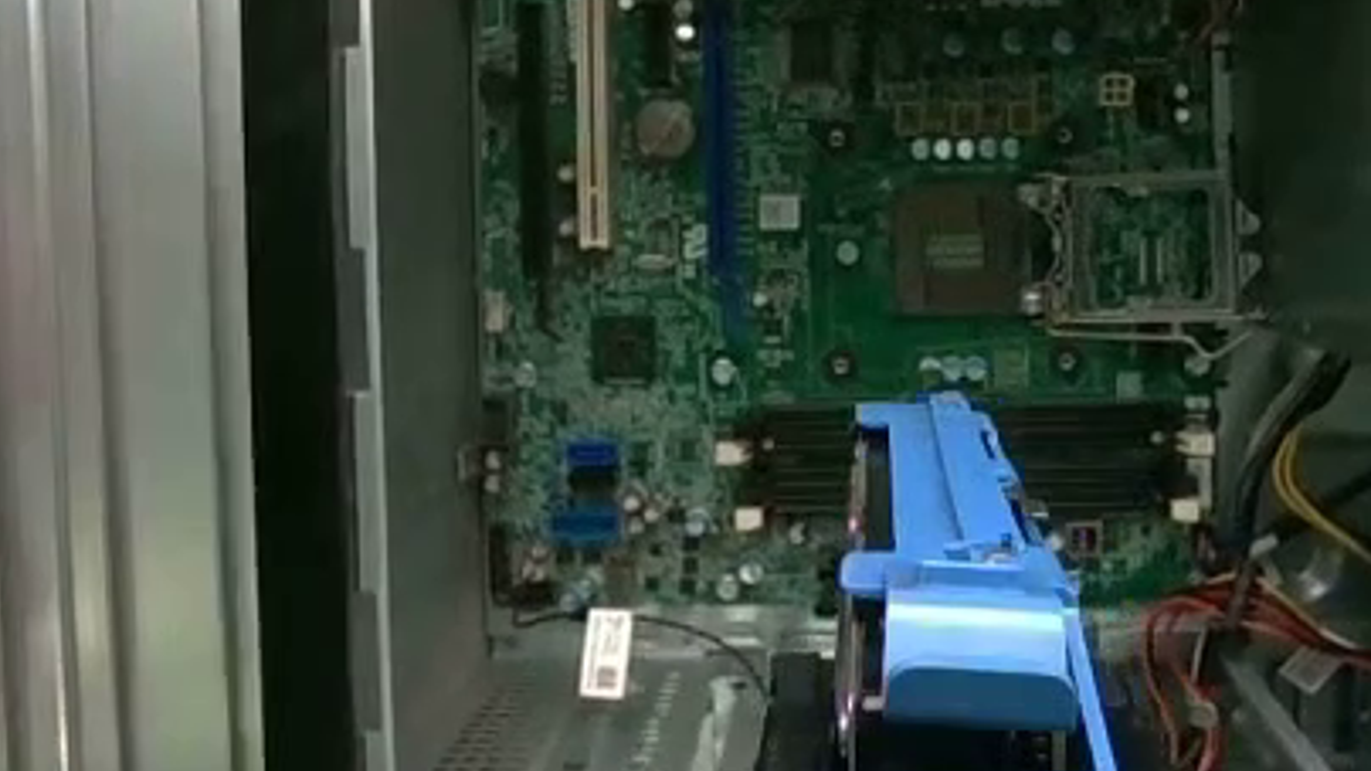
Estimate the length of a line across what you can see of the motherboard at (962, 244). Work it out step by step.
Physical size ≈ 24.5 cm
Endpoints: (483, 252), (1236, 240)
Apparent size = √((1236 - 483)² + (252 - 240)²) = 753 px
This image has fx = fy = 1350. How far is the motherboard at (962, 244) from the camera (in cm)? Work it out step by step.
Depth = focal length × physical size / apparent size = 1350 × 24.5 / 753 = 43.9 cm
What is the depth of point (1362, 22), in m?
0.329
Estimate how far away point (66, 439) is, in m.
0.467
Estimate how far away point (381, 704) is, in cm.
29.8
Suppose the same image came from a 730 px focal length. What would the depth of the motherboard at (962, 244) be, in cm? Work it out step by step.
Depth = focal length × physical size / apparent size = 730 × 24.5 / 753 = 23.8 cm
